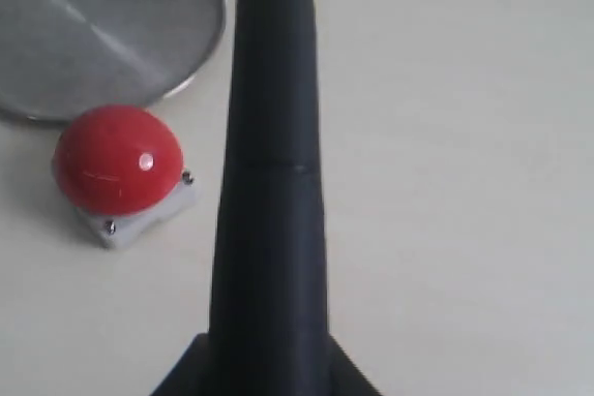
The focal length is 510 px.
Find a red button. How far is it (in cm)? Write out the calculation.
Location: (119, 155)
Edges: (54, 160), (182, 160)
Apparent size = 182 - 54 = 128 px
Actual size: about 8.8 cm
Distance from the camera = focal length * actual size / apparent size = 510 * 8.8 / 128 = 35.1 cm
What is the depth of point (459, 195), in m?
0.426
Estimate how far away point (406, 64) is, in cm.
49.6
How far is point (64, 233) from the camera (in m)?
0.390
